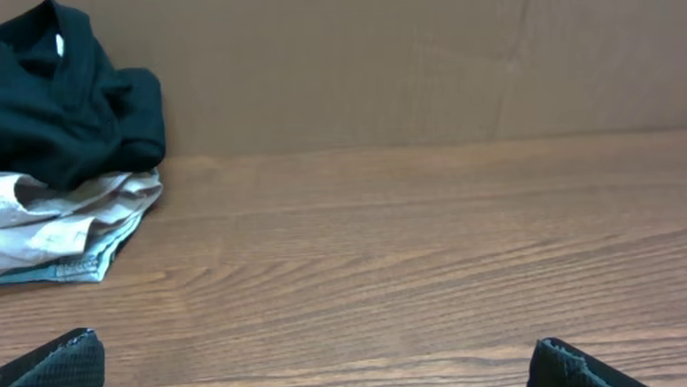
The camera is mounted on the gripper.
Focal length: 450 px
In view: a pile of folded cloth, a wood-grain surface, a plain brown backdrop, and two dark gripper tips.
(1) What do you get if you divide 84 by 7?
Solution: 12
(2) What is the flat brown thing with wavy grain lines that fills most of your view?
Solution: A wood-grain surface
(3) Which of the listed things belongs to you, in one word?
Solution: Gripper
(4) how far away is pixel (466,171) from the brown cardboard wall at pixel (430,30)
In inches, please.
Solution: 7.3 inches
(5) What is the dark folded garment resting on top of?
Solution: Lighter folded cloth
